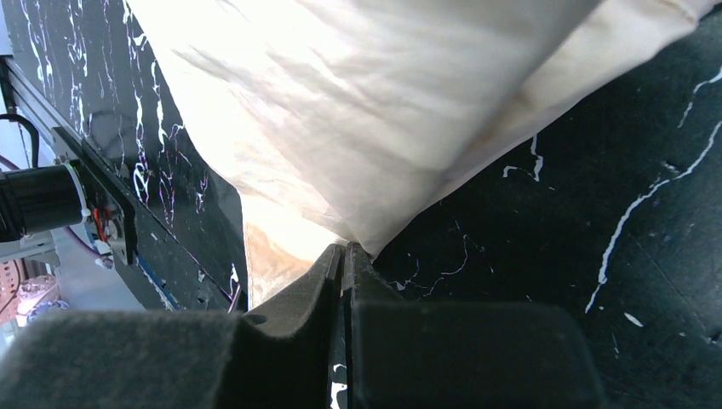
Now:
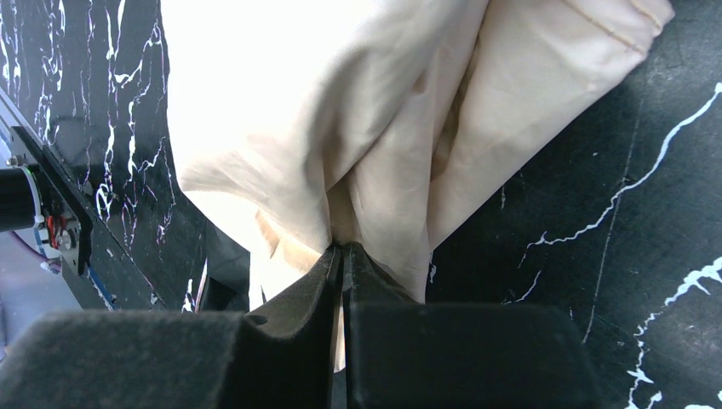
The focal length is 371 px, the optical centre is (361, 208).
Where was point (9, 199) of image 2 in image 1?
[58, 196]
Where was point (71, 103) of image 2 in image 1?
[98, 86]
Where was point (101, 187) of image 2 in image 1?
[137, 166]
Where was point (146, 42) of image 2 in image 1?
out of view
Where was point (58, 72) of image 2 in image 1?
[83, 57]
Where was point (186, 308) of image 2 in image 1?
[234, 279]
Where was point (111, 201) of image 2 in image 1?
[147, 179]
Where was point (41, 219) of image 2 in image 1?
[87, 212]
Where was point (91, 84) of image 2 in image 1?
[113, 58]
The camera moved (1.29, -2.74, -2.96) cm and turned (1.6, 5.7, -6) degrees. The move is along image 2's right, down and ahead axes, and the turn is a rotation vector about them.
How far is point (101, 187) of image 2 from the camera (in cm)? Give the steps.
In image 1: (137, 166)
Lens distortion: small
With the camera's turn undone = (137, 166) rotated by (-1.6, -5.7, 6) degrees = (90, 147)
Parallax in y = 147 − 187 = -40 px
Pixels from centre = 147 − 208 = -61 px
Depth = (focal length × move down − pixels from centre × move ahead) / parallax = (371 × (-2.74) − (-61) × (-2.96)) / (-40) = (-1016.54 − 180.56) / (-40) = -1197.1 / (-40) = 29.9 cm
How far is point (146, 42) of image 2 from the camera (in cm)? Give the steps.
In image 1: out of view, so can't triangulate
Depth ≈ 22.6 cm
